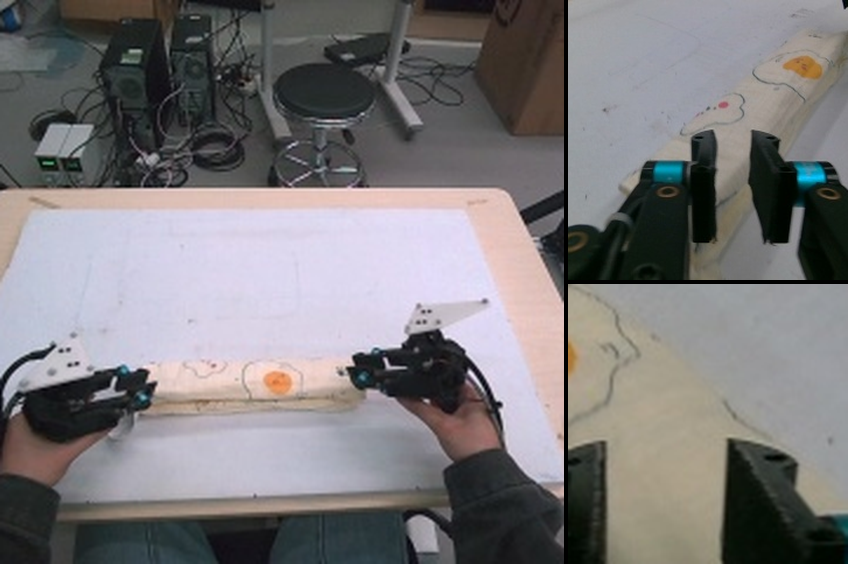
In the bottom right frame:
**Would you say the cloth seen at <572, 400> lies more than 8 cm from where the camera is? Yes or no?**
yes

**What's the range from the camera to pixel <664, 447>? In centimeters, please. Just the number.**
16.5

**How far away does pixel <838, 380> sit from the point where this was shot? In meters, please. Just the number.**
0.216

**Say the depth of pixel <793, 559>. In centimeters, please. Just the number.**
7.5

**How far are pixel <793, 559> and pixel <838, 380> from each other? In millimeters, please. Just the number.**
148

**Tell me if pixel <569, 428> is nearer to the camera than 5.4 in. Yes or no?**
no

